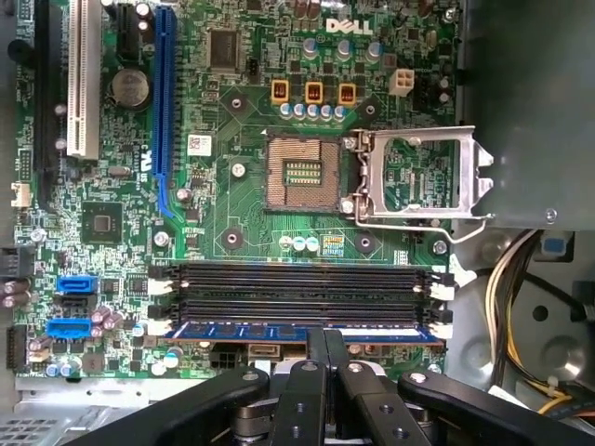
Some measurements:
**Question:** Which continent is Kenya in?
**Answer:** Kenya is in Africa.

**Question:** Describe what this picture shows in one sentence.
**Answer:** A black robot gripper reaches over a green Dell computer motherboard with its processor socket open, inside a metal case.

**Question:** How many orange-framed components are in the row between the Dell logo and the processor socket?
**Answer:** There are three orange-framed components.

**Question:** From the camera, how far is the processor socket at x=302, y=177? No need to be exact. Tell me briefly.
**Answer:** From the lens, the processor socket at x=302, y=177 is about 20 cm away.

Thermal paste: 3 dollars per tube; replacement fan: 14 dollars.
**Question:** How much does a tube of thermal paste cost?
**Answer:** 3 dollars

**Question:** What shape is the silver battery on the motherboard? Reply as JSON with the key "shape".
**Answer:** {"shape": "round"}

